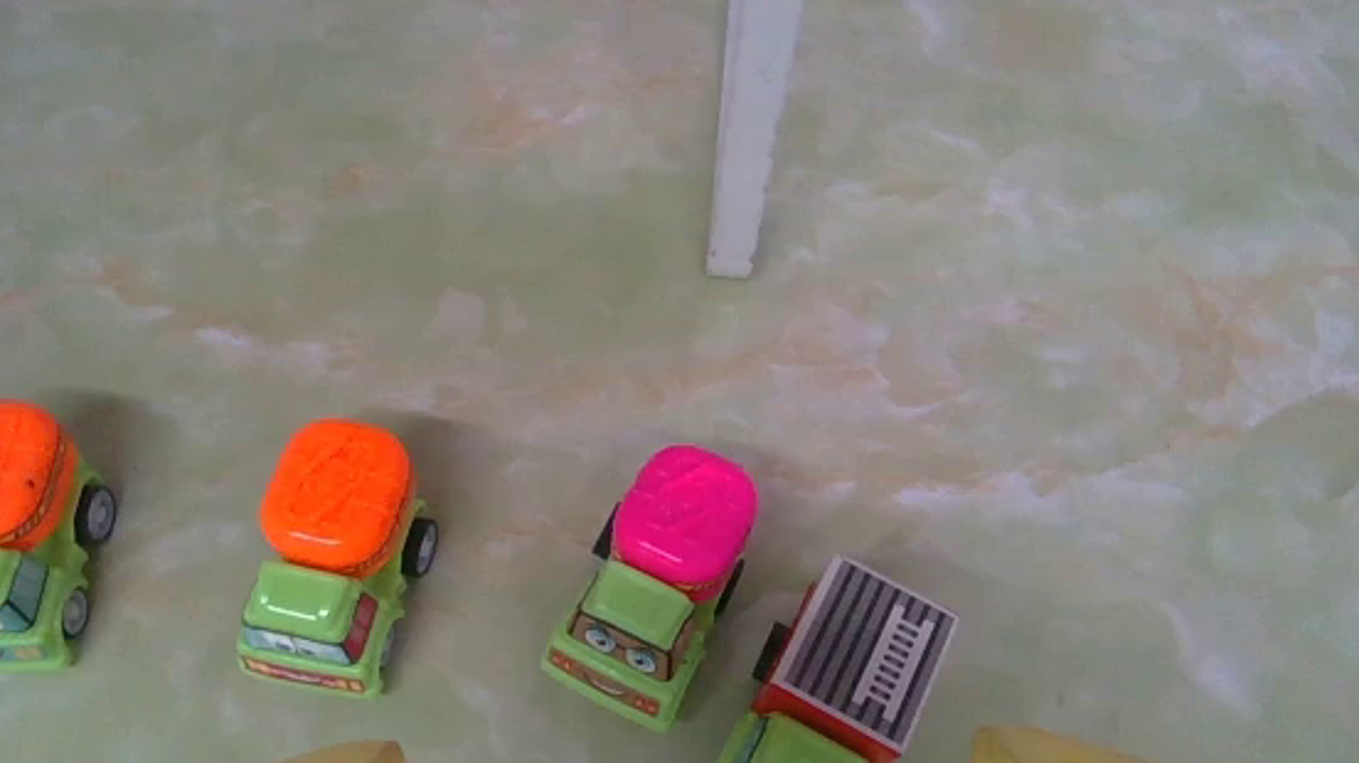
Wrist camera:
Query: If you scanned the image starting at its left edge, which would you reach last, the pink-topped car at x=629, y=648 or the orange-topped car at x=350, y=527?
Result: The pink-topped car.
Query: If the image were rotated 180 degrees, which side of the pink-topped car at x=629, y=648 would the orange-topped car at x=350, y=527 be on, left or right?
Result: Right.
